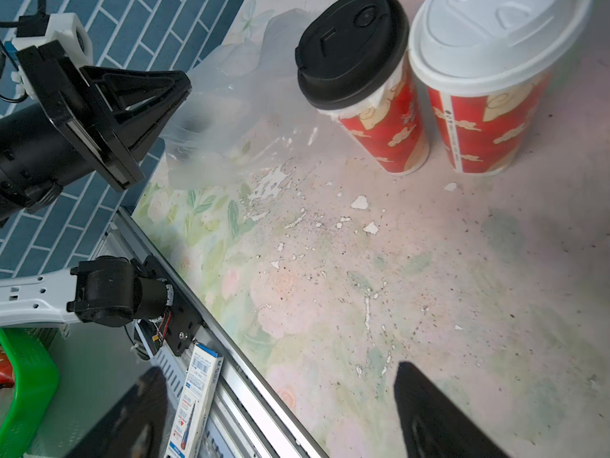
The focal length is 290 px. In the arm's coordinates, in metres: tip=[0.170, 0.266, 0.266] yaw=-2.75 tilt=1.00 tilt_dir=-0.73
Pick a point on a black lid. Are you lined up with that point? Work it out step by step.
Black lid: at (349, 51)
Where the gripper would land if lowered vertically: (415, 353)
Gap right in the image: about 0.019 m (measured in the arm's xy plane; from this camera angle, the point appears left of the landing spot)
Gap up in the image: about 0.192 m
Image right, in the arm's axes = (cos(yaw), sin(yaw)) = (cos(-2.75), sin(-2.75)) = (-0.924, -0.382)
Image up, in the arm's axes = (-sin(yaw), cos(yaw)) = (0.382, -0.924)
Move = gap right * image right + gap up * image up = 0.019 * (-0.924, -0.382) + 0.192 * (0.382, -0.924) = (0.056, -0.185) m
New position = tip + move = (0.170, 0.266) + (0.056, -0.185) = (0.226, 0.081) m
Length of the move = sqrt(0.056^2 + (-0.185)^2) = 0.193 m
Lined up (within 0.02 m)? 0.193 >= 0.02, so no
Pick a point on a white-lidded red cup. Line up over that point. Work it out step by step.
White-lidded red cup: at (502, 18)
Where the gripper would land if lowered vertically: (415, 353)
Gap right in the image: about 0.103 m
Gap up in the image: about 0.165 m
Image right, in the arm's axes = (cos(yaw), sin(yaw)) = (cos(-2.75), sin(-2.75)) = (-0.924, -0.382)
Image up, in the arm's axes = (-sin(yaw), cos(yaw)) = (0.382, -0.924)
Move = gap right * image right + gap up * image up = 0.103 * (-0.924, -0.382) + 0.165 * (0.382, -0.924) = (-0.032, -0.192) m
New position = tip + move = (0.170, 0.266) + (-0.032, -0.192) = (0.138, 0.074) m
Length of the move = sqrt((-0.032)^2 + (-0.192)^2) = 0.195 m
Lined up already (within 0.02 m)? 0.195 >= 0.02, so no
